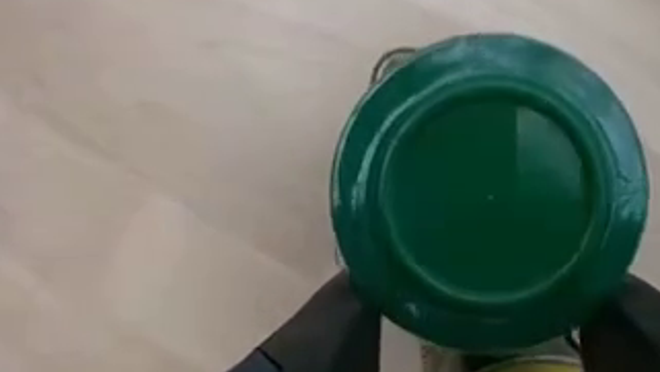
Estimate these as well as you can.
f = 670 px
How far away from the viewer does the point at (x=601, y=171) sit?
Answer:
approximately 8.3 centimetres
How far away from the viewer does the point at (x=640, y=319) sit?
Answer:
approximately 8.0 centimetres
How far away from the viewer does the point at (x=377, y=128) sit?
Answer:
approximately 8.6 centimetres
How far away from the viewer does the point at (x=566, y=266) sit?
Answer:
approximately 8.5 centimetres
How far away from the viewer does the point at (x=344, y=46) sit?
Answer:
approximately 21.2 centimetres
